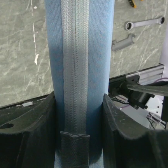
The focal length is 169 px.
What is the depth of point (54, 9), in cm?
9.6
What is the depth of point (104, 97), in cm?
12.0
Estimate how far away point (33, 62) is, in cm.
46.8
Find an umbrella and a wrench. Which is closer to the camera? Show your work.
Umbrella: at (80, 35), depth ≈ 9.7 cm
Wrench: at (144, 22), depth ≈ 65.7 cm
Depths: 9.7 < 65.7
Closer: umbrella
